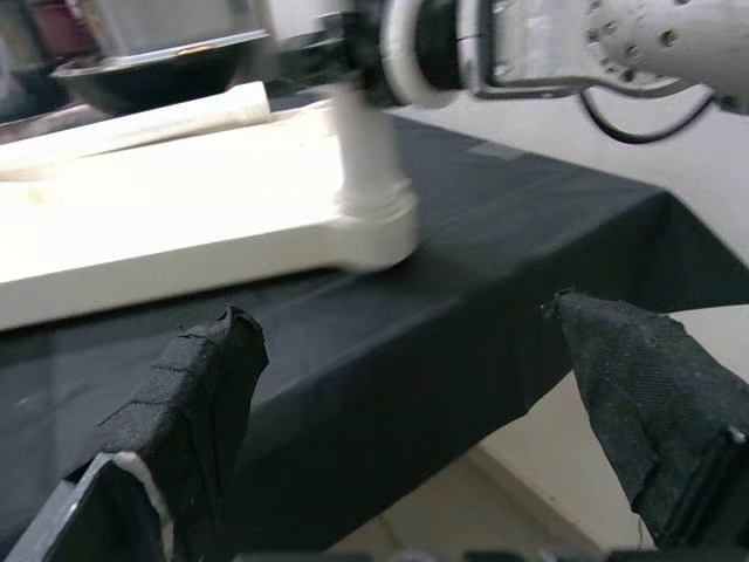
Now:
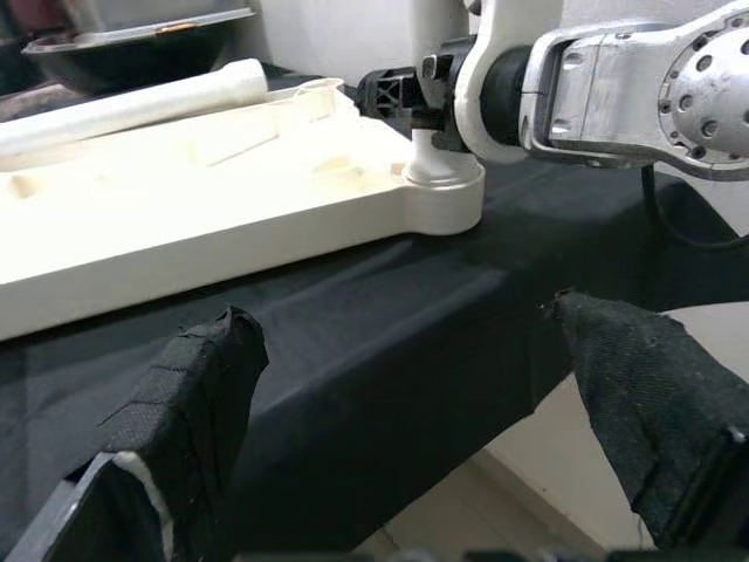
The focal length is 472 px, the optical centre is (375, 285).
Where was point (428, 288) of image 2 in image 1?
[416, 295]
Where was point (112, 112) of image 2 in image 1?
[133, 133]
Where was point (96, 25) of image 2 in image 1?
[120, 49]
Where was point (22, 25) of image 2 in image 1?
[52, 50]
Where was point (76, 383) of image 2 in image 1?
[97, 378]
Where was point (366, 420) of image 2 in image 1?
[355, 415]
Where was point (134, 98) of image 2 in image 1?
[153, 120]
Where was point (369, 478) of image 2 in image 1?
[359, 469]
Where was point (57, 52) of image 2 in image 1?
[84, 75]
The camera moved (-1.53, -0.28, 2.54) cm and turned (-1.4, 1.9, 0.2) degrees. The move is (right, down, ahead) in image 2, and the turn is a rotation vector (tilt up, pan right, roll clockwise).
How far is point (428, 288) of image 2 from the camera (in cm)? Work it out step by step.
In image 1: (416, 295)
Lens distortion: small
Corrected for the turn = (416, 295) rotated by (1.4, -1.9, -0.2) degrees = (400, 283)
Parallax in x = 400 - 428 = -28 px
Pixels from centre = 400 - 375 = 25 px
Depth = (focal length × move right - pixels from centre × move ahead) / parallax = (472 × (-1.53) - 25 × 2.54) / (-28) = (-722.16 - 63.5) / (-28) = -785.66 / (-28) = 28.1 cm
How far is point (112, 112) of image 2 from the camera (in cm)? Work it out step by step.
In image 1: (133, 133)
Lens distortion: small
Corrected for the turn = (133, 133) rotated by (1.4, -1.9, -0.2) degrees = (110, 118)
Parallax in y = 118 - 112 = 6 px, too small to triangulate
Depth by eye ≈ 49.5 cm
